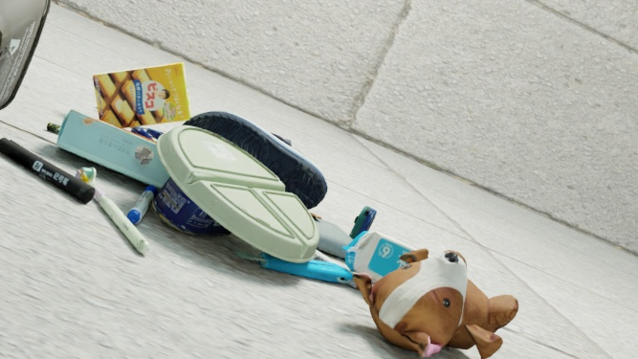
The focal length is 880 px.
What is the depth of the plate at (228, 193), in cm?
102.6
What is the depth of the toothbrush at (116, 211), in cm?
92.9
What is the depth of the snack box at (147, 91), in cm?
132.9
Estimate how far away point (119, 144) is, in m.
1.08
